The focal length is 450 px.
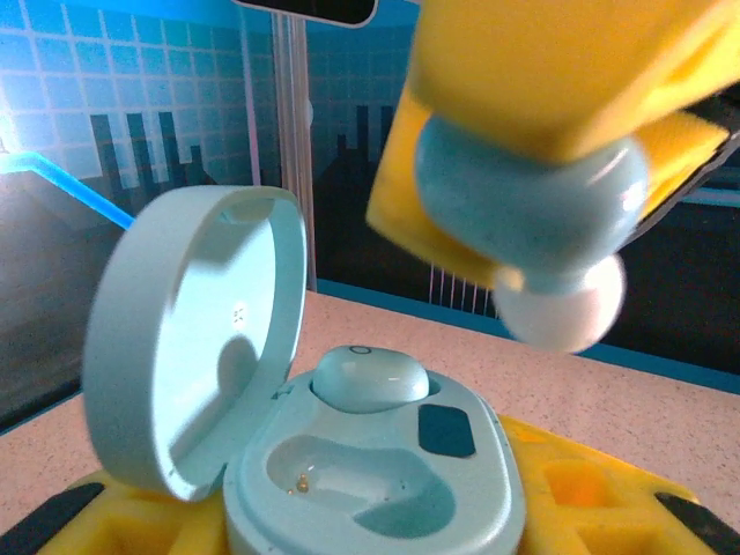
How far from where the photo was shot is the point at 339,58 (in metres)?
0.686

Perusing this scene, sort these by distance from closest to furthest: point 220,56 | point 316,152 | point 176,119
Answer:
point 176,119, point 220,56, point 316,152

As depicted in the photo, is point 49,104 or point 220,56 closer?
point 49,104

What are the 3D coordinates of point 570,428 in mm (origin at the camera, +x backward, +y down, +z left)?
(-455, 154, -204)

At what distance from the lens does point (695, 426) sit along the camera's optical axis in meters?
0.458

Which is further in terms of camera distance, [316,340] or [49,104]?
[316,340]

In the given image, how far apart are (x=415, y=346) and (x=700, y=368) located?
0.362 meters

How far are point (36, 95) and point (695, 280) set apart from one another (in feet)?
2.505

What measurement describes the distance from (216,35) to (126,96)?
16.7 centimetres

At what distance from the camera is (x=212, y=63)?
2.003 feet

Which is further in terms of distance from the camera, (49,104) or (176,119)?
(176,119)

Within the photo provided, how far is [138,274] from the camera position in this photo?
4.3cm

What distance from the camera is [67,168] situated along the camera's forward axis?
48.0cm

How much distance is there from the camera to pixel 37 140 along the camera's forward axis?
1.481ft

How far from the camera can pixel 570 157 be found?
33 millimetres

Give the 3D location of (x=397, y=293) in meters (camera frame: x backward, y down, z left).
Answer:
(-0.778, 0.028, -0.047)

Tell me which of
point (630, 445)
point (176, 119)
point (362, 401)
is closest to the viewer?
point (362, 401)

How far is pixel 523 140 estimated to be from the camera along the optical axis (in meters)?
0.033

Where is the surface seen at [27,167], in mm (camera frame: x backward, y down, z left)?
(-448, -110, 345)

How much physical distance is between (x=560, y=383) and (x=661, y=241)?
220 millimetres

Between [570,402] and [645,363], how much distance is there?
6.37 inches

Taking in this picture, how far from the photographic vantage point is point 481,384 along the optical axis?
0.527 meters

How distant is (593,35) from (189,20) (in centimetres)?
67.1
